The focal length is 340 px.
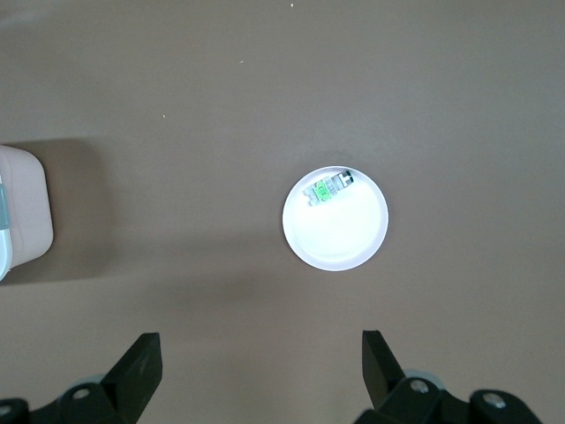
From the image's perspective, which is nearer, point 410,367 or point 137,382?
point 137,382

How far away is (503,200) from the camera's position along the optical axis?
60.5 centimetres

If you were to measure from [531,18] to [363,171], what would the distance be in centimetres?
38.2

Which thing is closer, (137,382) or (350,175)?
(137,382)

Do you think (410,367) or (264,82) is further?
(410,367)

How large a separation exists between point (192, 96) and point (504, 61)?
0.546 m

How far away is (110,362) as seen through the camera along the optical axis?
64.6 centimetres

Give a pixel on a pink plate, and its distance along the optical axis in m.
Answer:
[340, 238], 0.614 m

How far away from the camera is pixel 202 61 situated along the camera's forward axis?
0.593 metres

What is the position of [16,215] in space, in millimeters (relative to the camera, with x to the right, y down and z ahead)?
(-409, 3, 516)

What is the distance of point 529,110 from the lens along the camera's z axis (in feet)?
1.936

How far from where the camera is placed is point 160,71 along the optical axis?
59.6cm

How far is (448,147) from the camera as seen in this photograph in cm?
59.9

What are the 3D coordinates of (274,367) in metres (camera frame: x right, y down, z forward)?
(-0.018, 0.290, 0.642)

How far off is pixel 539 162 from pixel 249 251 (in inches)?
21.26

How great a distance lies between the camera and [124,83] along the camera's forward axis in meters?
0.599

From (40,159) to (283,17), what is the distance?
1.653 ft

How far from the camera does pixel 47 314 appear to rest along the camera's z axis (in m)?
0.640
